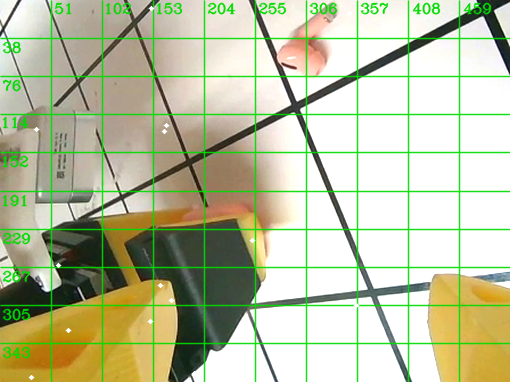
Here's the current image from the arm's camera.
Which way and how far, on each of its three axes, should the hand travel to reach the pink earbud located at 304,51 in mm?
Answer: Right by 4 millimetres, then up by 15 millimetres, then forward by 132 millimetres.
